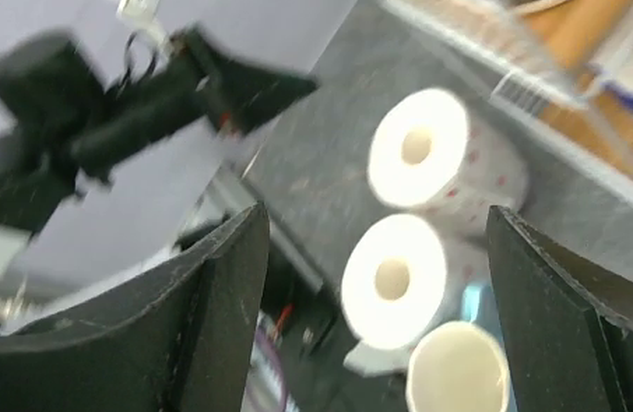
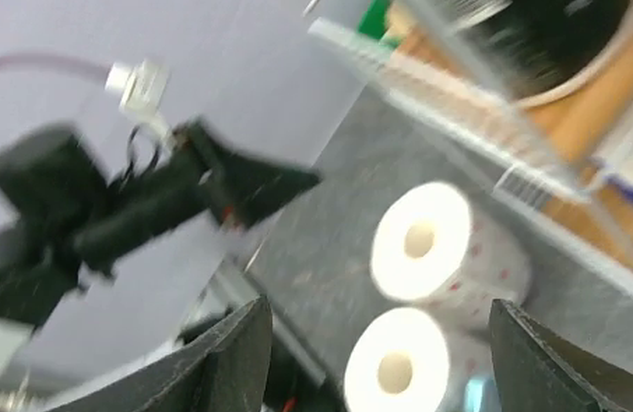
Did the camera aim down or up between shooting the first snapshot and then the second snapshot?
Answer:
up
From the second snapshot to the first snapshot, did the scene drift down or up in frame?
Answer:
up
